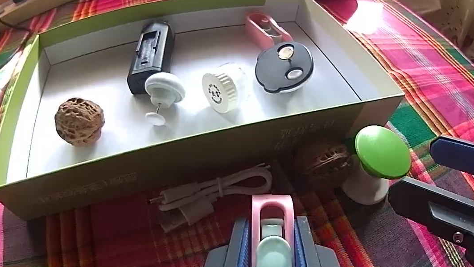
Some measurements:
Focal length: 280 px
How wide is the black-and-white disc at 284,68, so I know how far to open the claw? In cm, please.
4.1cm
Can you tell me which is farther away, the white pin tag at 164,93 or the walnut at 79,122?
the white pin tag
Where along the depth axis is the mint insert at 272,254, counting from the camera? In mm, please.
103mm
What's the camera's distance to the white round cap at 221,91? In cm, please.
15.1cm
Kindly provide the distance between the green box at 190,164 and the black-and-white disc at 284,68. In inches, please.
3.7in
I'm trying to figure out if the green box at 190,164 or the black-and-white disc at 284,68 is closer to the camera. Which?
the green box
